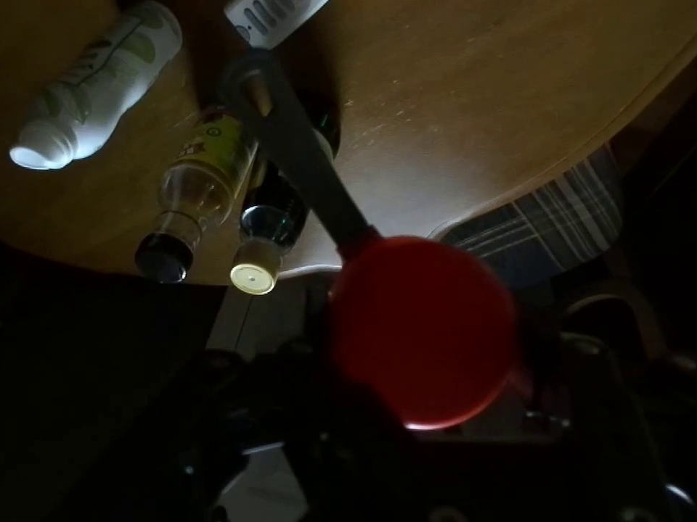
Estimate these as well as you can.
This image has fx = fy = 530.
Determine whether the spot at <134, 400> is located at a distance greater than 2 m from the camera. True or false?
False.
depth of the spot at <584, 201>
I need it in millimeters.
About 971 mm.
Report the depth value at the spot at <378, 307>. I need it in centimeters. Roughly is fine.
About 14 cm.
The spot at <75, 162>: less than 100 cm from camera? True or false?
True.
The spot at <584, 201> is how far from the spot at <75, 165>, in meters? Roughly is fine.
About 0.82 m.
